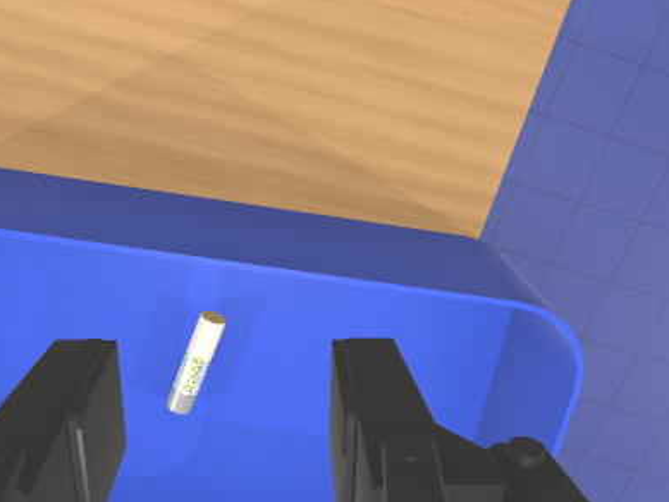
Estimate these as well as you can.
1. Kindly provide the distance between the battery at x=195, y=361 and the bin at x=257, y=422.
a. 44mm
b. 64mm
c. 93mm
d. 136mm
a.
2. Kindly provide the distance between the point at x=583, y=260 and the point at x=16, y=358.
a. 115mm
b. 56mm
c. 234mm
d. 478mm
c.
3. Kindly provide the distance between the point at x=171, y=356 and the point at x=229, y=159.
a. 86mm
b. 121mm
a.
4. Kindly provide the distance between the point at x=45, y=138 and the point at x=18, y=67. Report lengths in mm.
26mm
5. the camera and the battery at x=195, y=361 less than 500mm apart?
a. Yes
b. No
a.
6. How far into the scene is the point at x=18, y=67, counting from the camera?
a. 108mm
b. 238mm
b.
